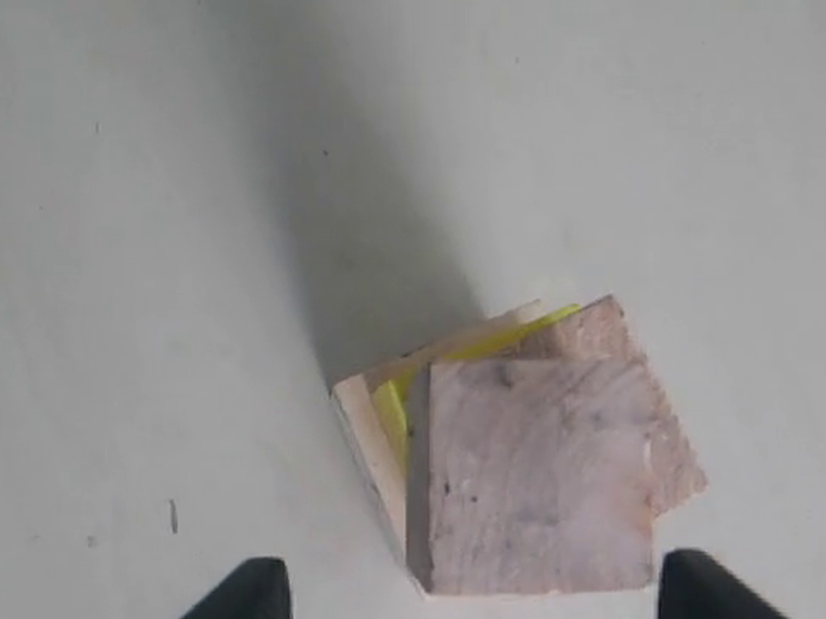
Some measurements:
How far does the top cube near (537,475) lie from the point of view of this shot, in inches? 5.7 in
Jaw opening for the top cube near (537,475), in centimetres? 4.3 cm
